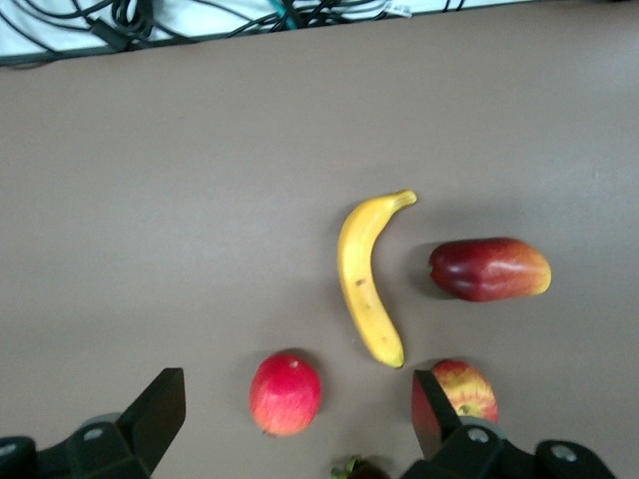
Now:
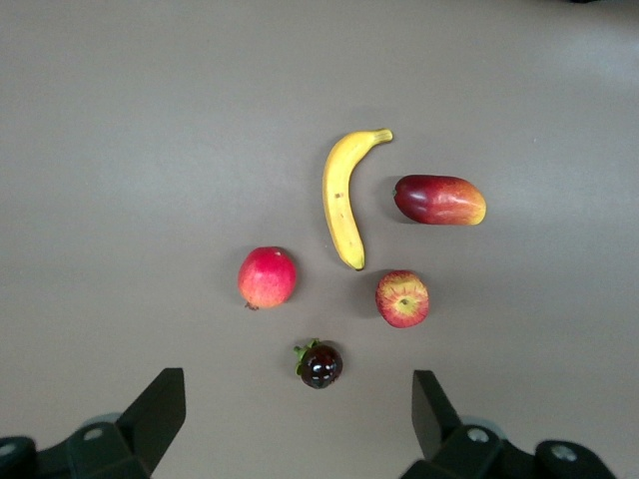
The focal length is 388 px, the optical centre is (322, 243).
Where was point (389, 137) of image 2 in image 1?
[413, 199]
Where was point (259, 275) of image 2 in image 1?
[274, 399]
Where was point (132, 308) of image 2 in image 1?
hidden
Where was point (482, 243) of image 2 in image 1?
[550, 312]
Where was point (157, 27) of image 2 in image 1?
[121, 112]
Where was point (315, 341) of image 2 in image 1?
[356, 461]
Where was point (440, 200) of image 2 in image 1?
[491, 272]
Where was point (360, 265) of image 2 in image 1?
[400, 363]
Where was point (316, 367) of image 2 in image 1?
out of view
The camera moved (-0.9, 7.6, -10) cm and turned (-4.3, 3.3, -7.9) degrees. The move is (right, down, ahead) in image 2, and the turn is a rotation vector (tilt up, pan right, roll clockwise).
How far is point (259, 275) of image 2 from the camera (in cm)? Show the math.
Same point in image 1: (274, 399)
Lens distortion: small
Corrected for the turn = (274, 399) rotated by (4.3, -3.3, 7.9) degrees = (234, 358)
Parallax in y = 358 - 275 = 83 px
Pixels from centre = 358 - 243 = 115 px
Depth = (focal length * move down - pixels from centre * move ahead) / parallax = (388 * 7.6 - 115 * (-10)) / 83 = (2948.8 - (-1150)) / 83 = 4098.8 / 83 = 49.4 cm
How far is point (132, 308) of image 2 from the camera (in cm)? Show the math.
Same point in image 1: hidden, so can't triangulate
Depth by eye ~ 56.4 cm
